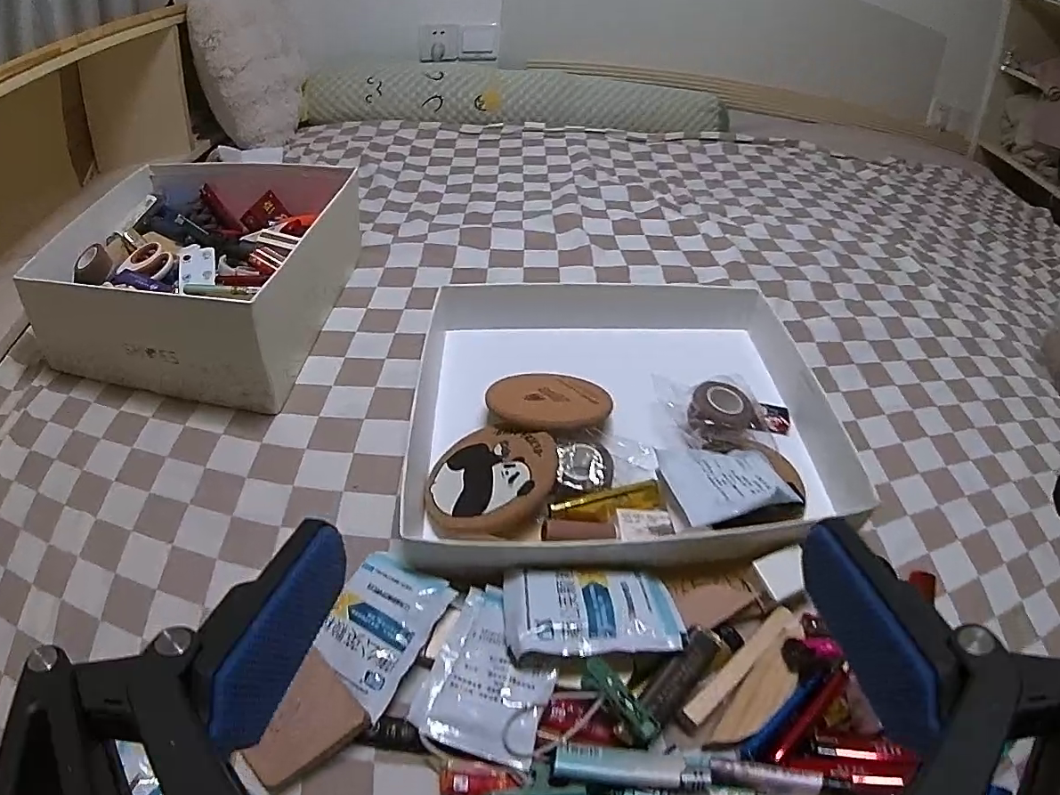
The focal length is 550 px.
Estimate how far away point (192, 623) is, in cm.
25.3
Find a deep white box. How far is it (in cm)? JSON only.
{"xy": [215, 350], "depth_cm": 36.4}
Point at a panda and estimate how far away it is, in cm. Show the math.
Location: (477, 479)
Edge pixels: (435, 501), (517, 459)
Span in the image = √((517 - 435)² + (501 - 459)²) = 92 px
Real span ≈ 6.4 cm
Depth = focal length × real span / span in the image = 550 × 6.4 / 92 = 38.3 cm
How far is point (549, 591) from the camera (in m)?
0.29
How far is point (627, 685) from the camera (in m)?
0.27
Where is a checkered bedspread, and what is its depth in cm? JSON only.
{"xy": [887, 262], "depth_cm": 70.4}
